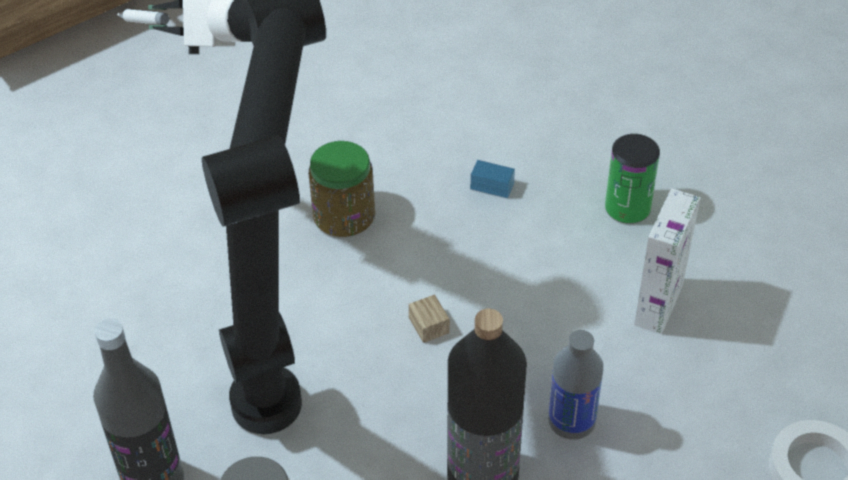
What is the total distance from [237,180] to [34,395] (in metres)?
0.67

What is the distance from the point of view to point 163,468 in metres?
1.65

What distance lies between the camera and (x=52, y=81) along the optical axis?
2.20 metres

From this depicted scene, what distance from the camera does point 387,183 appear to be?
2045 millimetres

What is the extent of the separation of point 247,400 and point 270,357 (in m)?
0.11

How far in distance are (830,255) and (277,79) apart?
910mm

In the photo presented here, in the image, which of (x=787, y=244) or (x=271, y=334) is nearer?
(x=271, y=334)

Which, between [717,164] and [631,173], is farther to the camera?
[717,164]

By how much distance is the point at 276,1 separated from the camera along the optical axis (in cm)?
151.8

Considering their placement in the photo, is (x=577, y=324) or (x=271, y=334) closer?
(x=271, y=334)

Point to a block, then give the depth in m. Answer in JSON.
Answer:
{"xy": [429, 318], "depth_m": 1.839}

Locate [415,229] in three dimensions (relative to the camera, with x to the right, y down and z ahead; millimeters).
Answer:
(-12, -15, 1985)

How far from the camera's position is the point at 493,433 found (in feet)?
5.14

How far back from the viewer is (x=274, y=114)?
1.36 metres

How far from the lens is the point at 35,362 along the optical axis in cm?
183.8

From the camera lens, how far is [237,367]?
165.5 centimetres

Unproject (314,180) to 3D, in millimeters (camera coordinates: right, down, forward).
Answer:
(-150, -82, 1916)

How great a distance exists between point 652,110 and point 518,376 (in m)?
0.75
